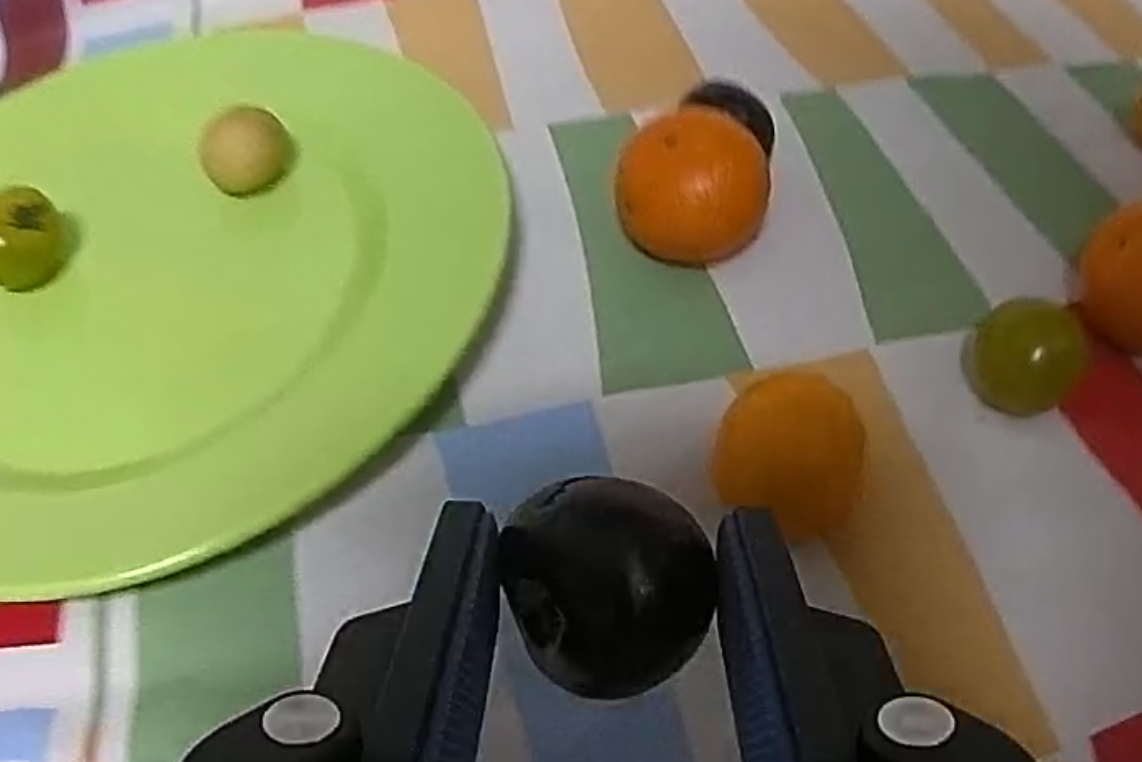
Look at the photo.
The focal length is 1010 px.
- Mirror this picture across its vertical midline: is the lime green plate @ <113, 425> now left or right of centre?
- right
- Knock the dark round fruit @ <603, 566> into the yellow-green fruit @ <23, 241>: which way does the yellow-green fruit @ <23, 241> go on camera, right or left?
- left
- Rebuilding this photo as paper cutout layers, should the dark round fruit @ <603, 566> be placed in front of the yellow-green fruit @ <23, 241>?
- yes
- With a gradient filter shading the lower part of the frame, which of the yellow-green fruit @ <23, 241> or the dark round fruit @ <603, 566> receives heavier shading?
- the dark round fruit
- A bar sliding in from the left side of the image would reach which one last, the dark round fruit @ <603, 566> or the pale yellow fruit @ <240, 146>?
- the dark round fruit
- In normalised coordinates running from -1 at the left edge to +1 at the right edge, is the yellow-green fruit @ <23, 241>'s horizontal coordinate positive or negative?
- negative
